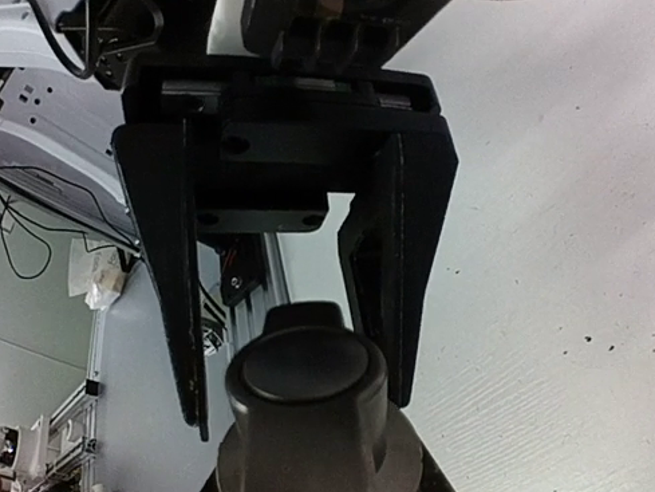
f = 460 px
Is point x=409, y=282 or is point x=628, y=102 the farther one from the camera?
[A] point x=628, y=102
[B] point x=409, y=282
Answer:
A
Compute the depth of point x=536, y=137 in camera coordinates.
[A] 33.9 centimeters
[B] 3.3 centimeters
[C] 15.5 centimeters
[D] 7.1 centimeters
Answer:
A
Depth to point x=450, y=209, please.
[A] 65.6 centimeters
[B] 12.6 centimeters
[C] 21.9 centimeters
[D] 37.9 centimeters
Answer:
D
